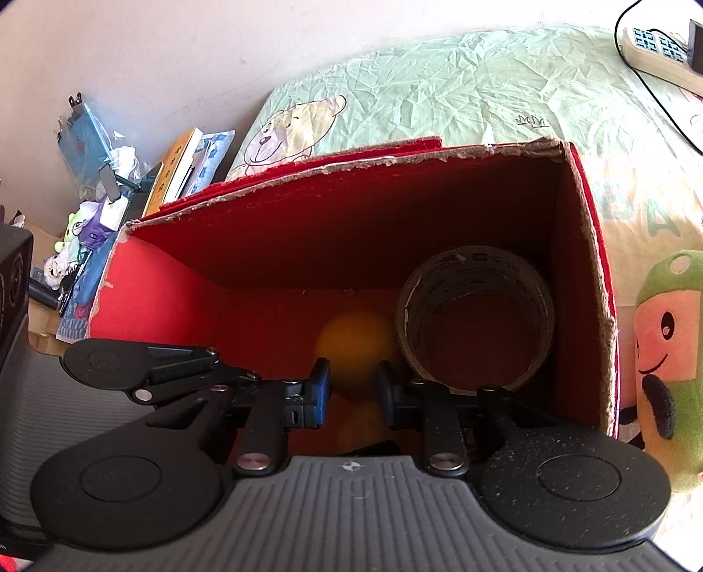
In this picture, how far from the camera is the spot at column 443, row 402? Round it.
around 8 centimetres
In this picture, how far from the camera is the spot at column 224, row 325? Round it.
around 30 centimetres
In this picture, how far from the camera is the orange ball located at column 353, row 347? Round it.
around 16 centimetres
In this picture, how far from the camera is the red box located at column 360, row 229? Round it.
around 18 centimetres
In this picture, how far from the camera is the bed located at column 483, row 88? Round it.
around 30 centimetres
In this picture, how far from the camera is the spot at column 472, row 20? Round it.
around 34 centimetres
